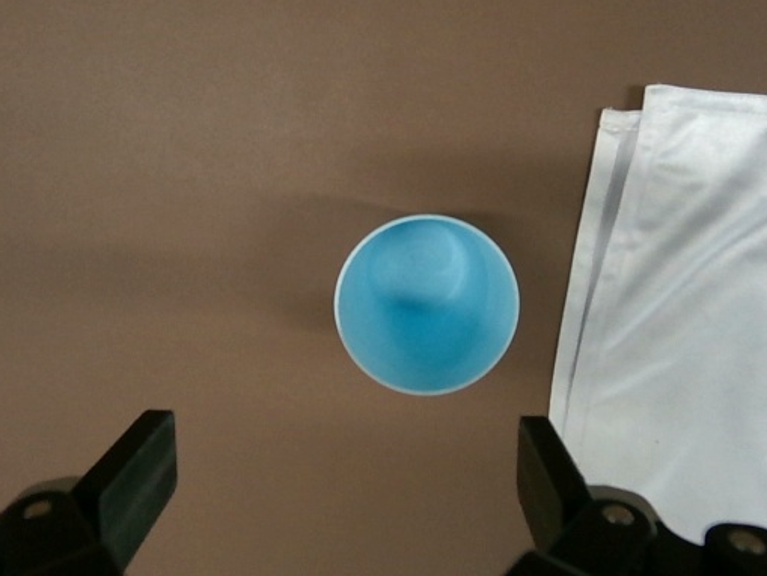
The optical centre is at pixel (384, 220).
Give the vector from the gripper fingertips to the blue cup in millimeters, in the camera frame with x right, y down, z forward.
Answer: 35, -17, 163
